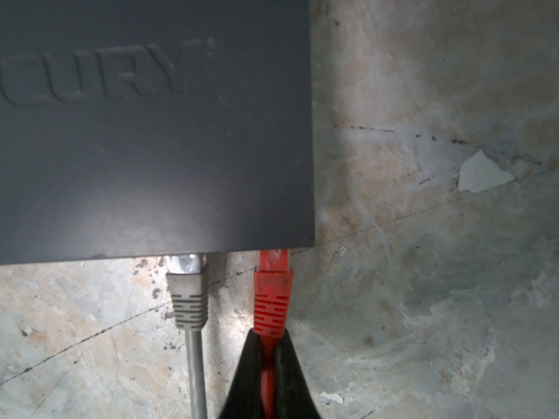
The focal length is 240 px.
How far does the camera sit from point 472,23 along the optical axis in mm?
84

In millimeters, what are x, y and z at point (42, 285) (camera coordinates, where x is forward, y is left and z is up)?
(99, 105, -31)

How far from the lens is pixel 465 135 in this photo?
92 millimetres

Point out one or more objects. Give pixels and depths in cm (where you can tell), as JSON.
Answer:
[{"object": "switch", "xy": [104, 145], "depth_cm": 6.6}, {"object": "plug", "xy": [272, 294]}]

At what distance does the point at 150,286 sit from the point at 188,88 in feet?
0.261

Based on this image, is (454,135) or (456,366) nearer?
(454,135)

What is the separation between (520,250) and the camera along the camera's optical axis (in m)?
0.103

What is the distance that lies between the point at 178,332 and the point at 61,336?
5.5 cm

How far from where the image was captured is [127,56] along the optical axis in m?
0.061

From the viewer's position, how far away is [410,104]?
0.089 metres

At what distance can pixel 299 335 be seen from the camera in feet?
0.355

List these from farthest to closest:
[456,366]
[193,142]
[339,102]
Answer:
[456,366] > [339,102] > [193,142]

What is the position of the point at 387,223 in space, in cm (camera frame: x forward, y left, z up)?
(9.8, -4.3, -0.5)

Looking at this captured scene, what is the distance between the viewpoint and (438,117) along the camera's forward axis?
3.56 inches

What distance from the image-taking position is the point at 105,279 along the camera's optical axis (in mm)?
99

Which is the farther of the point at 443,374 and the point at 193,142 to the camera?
the point at 443,374

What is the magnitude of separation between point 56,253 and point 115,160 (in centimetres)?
3.6

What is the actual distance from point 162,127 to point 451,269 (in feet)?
0.397
